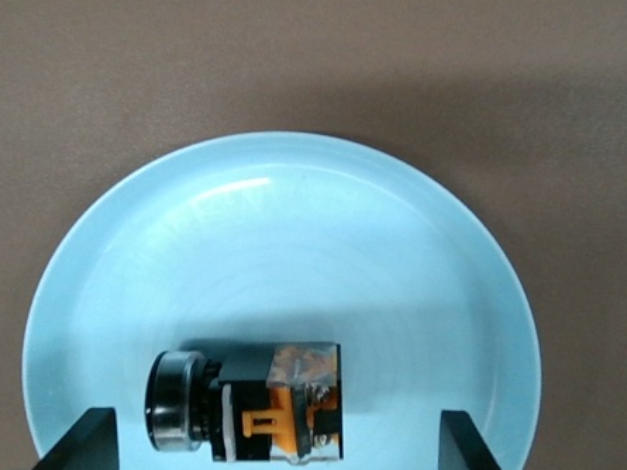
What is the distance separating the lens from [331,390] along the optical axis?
0.181 m

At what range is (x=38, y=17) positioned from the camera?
0.631ft

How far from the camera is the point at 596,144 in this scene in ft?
0.645

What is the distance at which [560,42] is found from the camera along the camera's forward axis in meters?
0.191

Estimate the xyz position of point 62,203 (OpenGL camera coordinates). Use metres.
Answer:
(-0.094, 0.012, -0.204)

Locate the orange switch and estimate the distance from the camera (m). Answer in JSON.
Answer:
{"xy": [251, 403], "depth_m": 0.179}

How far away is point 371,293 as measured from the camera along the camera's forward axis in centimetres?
20.1

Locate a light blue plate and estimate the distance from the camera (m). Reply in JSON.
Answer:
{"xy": [281, 172], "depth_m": 0.189}

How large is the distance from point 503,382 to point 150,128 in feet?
0.522

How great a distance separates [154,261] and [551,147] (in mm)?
150

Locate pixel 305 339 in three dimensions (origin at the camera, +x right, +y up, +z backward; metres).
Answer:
(-0.003, -0.040, -0.208)

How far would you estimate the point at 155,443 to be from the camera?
18.5cm

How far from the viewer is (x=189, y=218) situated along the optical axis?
7.68 inches

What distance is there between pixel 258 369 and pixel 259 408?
0.014 m

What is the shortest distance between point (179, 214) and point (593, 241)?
153mm

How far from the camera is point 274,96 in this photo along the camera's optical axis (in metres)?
0.196
